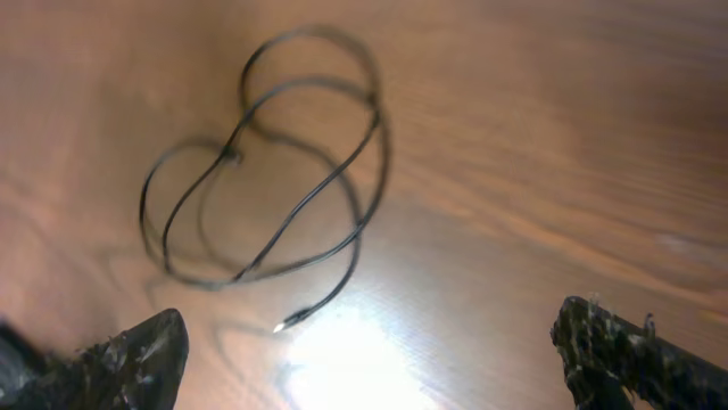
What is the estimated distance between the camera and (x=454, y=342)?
1.118 feet

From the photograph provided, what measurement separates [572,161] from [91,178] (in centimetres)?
59.2

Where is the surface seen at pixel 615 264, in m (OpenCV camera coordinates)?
(0.214, 0.051, 0.306)

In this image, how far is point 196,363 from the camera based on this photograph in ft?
1.401

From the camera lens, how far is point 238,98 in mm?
443

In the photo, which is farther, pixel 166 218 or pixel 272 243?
pixel 166 218

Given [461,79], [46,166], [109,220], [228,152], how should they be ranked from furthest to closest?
[46,166] → [109,220] → [228,152] → [461,79]

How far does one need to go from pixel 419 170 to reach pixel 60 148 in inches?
20.79

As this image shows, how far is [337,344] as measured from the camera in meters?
0.376

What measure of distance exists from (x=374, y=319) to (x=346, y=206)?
11.7 cm

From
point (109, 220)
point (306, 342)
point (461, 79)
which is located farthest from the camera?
point (109, 220)

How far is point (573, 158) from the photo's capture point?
1.062ft

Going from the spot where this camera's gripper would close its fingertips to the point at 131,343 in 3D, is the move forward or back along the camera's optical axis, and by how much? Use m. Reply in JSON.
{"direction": "back", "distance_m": 0.021}

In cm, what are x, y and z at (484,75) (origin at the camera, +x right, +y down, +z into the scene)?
(11.9, -12.3, 35.5)

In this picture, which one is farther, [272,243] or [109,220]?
[109,220]

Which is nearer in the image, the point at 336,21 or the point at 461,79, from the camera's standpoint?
the point at 461,79

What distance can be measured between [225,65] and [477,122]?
1.018ft

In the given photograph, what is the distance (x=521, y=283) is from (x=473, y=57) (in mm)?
218

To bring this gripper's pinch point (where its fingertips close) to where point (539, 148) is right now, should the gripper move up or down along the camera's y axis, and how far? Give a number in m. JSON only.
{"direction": "up", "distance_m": 0.085}

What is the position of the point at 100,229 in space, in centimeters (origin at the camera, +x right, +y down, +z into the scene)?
(-35.2, 3.5, 49.5)

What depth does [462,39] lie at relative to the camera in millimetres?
364

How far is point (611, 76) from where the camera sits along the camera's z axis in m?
0.320

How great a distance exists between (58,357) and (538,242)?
0.621 meters

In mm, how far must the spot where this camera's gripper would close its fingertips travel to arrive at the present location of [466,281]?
269

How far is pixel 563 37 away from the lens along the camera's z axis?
33.5 cm

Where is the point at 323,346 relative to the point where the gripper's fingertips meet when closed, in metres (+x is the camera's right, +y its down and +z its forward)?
(-0.038, 0.113, 0.285)

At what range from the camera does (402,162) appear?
0.373 metres
